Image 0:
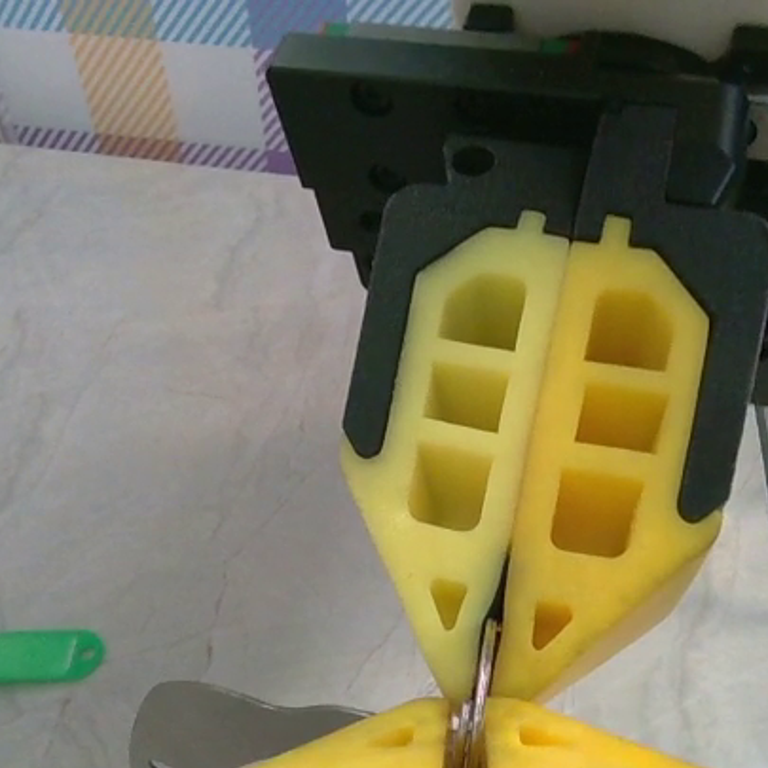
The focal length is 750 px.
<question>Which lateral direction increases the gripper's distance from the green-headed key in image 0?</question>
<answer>right</answer>
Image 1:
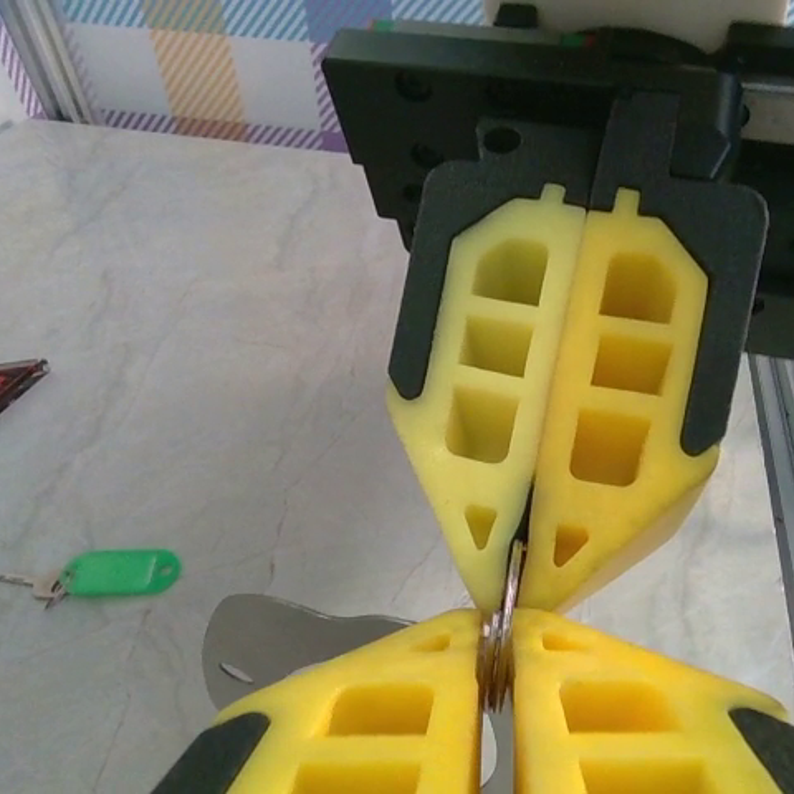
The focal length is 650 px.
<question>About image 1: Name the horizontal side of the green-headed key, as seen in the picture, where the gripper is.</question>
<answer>right</answer>
